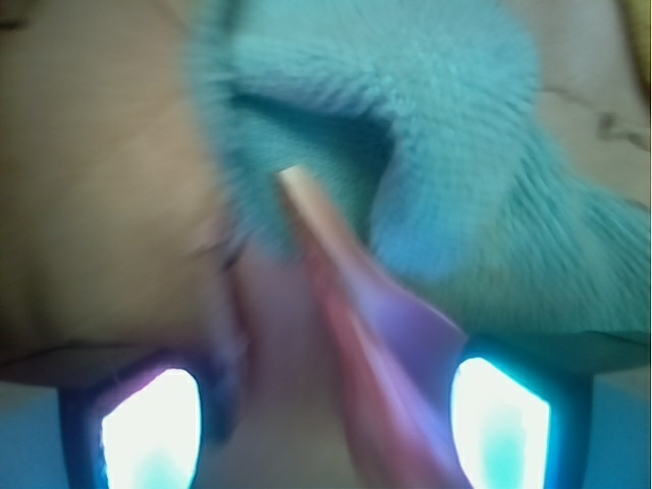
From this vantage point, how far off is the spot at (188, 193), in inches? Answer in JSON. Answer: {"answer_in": 3.3}
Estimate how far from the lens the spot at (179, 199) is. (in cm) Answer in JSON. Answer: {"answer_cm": 8.3}
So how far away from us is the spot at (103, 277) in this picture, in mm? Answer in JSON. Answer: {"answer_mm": 80}
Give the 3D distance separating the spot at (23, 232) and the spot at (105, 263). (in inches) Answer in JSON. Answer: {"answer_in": 0.9}
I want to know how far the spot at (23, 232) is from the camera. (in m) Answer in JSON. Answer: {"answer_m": 0.078}
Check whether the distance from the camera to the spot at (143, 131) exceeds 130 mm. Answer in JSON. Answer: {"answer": false}
